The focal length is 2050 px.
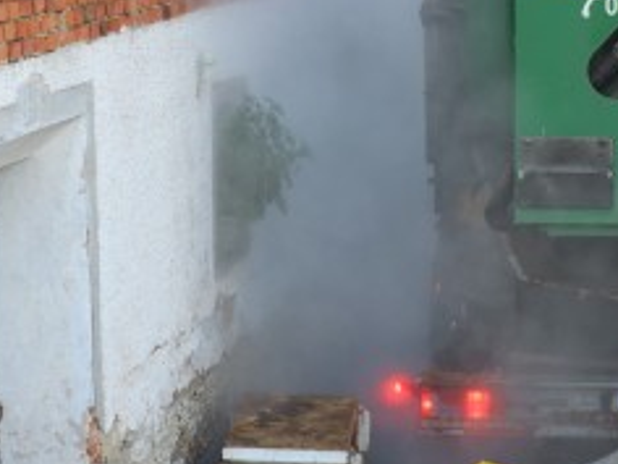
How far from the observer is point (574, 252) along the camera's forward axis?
367 inches

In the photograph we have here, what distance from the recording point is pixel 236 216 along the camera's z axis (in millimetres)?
10254

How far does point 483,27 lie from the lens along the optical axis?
911cm

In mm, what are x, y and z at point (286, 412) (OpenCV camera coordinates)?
(-101, 825, 9391)

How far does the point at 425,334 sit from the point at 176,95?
102 inches

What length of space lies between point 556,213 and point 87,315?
2053mm

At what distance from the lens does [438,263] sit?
9.83m

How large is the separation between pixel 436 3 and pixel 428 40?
0.24 metres

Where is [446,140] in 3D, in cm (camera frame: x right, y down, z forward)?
(63, -42, 943)

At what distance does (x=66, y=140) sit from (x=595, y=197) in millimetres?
2265

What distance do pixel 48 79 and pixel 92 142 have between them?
0.59 m

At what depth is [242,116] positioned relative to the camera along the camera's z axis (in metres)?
10.2

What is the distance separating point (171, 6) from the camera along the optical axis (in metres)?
9.17

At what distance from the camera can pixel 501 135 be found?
9.24m

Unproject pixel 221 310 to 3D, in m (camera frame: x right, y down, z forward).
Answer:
(-0.44, 0.39, 10.26)

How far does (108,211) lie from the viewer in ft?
27.5

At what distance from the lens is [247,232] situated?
416 inches

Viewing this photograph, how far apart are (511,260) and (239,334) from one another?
1839 millimetres
